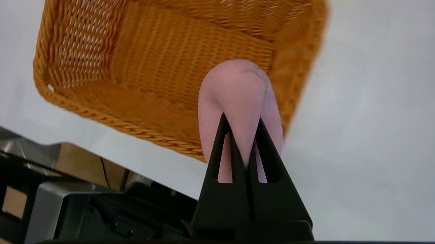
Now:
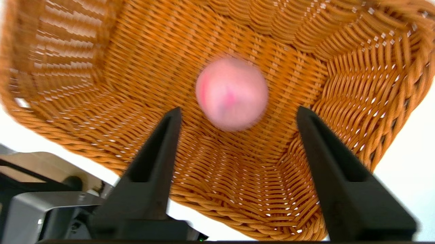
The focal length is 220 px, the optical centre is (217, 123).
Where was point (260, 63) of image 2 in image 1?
[223, 49]
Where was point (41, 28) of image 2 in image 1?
[64, 35]
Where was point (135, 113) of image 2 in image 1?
[133, 96]
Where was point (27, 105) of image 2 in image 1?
[54, 89]
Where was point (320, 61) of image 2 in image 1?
[268, 41]
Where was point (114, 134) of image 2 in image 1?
[117, 104]
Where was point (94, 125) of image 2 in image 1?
[103, 99]
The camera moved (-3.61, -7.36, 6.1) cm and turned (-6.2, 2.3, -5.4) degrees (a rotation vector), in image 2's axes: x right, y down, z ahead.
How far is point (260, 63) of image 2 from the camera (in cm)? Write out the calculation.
Same point in image 1: (223, 49)
Lens distortion: small
Corrected for the turn = (223, 49) rotated by (6.2, -2.3, 5.4) degrees = (223, 22)
Parallax in y = 22 - 63 = -41 px
Pixels from centre = 22 - 123 = -101 px
Depth = (focal length * move down - pixels from centre * move ahead) / parallax = (220 * (-7.36) - (-101) * 6.1) / (-41) = (-1619.2 - (-616.1)) / (-41) = -1003.1 / (-41) = 24.5 cm
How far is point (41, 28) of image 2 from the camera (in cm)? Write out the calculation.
Same point in image 1: (64, 35)
Lens distortion: small
Corrected for the turn = (64, 35) rotated by (6.2, -2.3, 5.4) degrees = (52, -13)
Parallax in y = -13 - 28 = -41 px
Pixels from centre = -13 - 123 = -136 px
Depth = (focal length * move down - pixels from centre * move ahead) / parallax = (220 * (-7.36) - (-136) * 6.1) / (-41) = (-1619.2 - (-829.6)) / (-41) = -789.6 / (-41) = 19.3 cm
